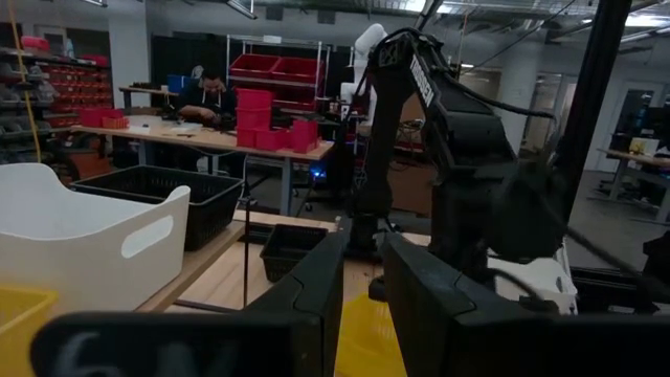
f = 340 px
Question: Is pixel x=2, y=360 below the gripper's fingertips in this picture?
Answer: yes

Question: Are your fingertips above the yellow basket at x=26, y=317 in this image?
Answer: yes

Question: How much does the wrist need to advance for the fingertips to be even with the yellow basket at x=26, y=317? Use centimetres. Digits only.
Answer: 4.1

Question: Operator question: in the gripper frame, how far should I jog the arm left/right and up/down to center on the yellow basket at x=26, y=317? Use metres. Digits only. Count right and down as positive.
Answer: -0.168, 0.063

